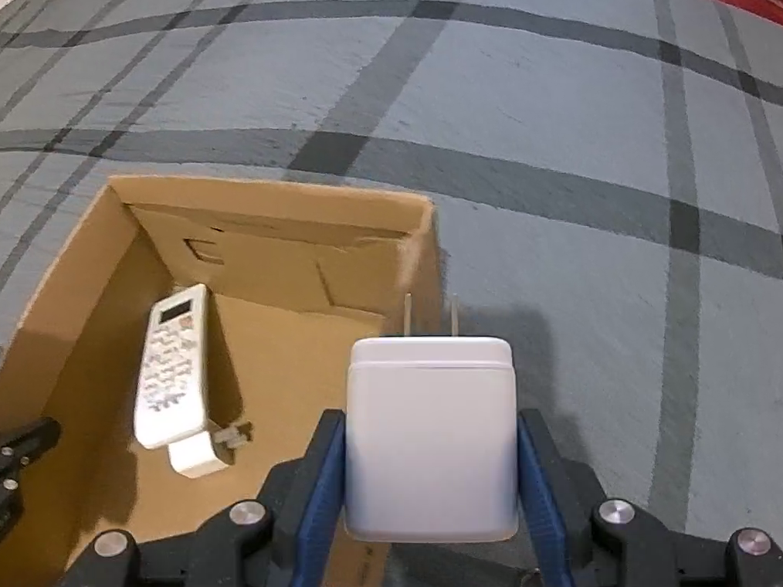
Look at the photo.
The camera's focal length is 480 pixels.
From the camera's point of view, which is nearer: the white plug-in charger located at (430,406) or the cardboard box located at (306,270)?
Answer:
the white plug-in charger
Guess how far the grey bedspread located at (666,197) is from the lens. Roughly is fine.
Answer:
36 cm
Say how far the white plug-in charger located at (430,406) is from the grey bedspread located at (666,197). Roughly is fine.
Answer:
34 cm
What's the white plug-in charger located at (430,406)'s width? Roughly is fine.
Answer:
4 cm
